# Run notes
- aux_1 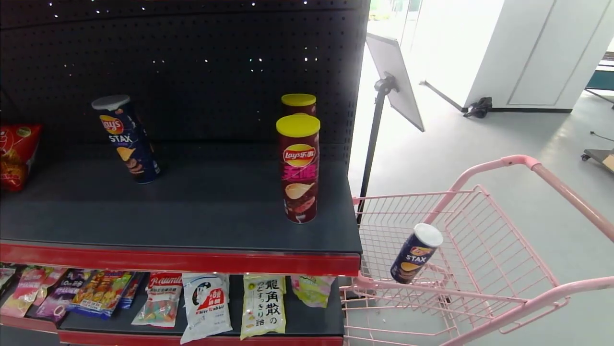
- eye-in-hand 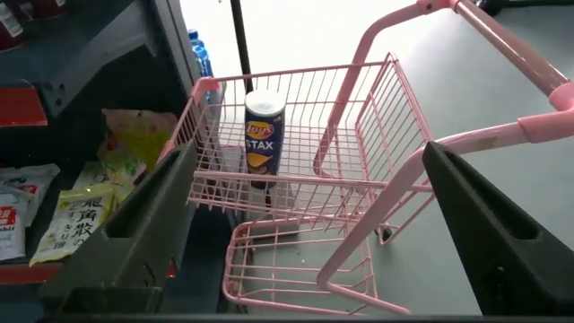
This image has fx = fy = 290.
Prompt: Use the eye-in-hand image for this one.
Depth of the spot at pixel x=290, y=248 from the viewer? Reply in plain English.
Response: The photo places the spot at pixel x=290, y=248 at a depth of 108.1 centimeters.

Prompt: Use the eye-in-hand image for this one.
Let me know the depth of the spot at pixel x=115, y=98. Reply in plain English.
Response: The scene depth at the spot at pixel x=115, y=98 is 59.4 centimeters.

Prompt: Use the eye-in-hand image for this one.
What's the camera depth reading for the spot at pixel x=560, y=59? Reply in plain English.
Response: The spot at pixel x=560, y=59 appears at a camera distance of 184.2 centimeters.

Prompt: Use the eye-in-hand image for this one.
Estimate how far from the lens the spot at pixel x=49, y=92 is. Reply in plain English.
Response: Relative to the camera, the spot at pixel x=49, y=92 sits at a depth of 29.6 centimeters.

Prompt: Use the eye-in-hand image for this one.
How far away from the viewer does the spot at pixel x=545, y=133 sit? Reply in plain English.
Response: The z-distance from the camera to the spot at pixel x=545, y=133 is 29.4 centimeters.

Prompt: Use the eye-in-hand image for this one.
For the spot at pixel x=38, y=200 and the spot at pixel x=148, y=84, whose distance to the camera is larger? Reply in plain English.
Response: Of the spot at pixel x=38, y=200 and the spot at pixel x=148, y=84, the camera is farther from the spot at pixel x=38, y=200.

